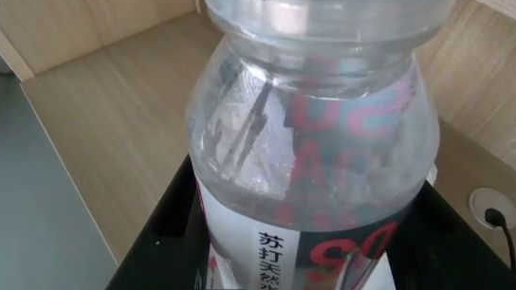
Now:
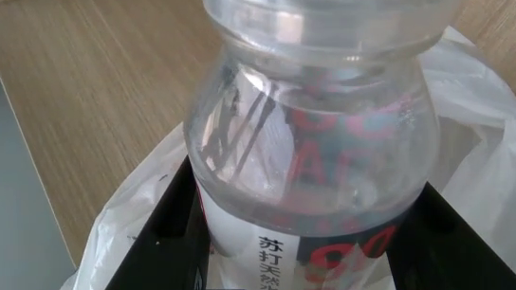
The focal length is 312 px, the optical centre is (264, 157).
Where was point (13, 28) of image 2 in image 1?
[51, 93]
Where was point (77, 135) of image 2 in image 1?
[114, 178]
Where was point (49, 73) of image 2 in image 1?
[86, 129]
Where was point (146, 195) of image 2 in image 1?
hidden
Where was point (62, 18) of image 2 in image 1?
[89, 82]
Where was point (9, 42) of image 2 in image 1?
[49, 105]
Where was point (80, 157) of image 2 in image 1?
[119, 195]
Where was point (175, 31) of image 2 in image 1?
[182, 88]
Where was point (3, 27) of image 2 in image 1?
[43, 92]
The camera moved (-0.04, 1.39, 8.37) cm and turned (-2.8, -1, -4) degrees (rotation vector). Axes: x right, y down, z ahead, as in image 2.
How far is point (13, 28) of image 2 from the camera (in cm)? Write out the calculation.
Same point in image 1: (51, 93)
Lens distortion: small
Corrected for the turn = (51, 93) rotated by (2.8, 1, 4) degrees = (62, 63)
Parallax in x = 62 − 13 = 49 px
Pixels from centre = 62 − 264 = -202 px
Depth = (focal length × move right − pixels from centre × move ahead) ÷ parallax = (312 × (-0.04) − (-202) × 8.37) ÷ 49 = (-12.48 − (-1690.74)) ÷ 49 = 1678.26 ÷ 49 = 34.3 cm
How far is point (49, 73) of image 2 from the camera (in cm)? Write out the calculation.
Same point in image 1: (86, 129)
Lens distortion: small
Corrected for the turn = (86, 129) rotated by (2.8, 1, 4) degrees = (95, 102)
Parallax in x = 95 − 49 = 46 px
Pixels from centre = 95 − 264 = -169 px
Depth = (focal length × move right − pixels from centre × move ahead) ÷ parallax = (312 × (-0.04) − (-169) × 8.37) ÷ 46 = (-12.48 − (-1414.53)) ÷ 46 = 1402.05 ÷ 46 = 30.5 cm
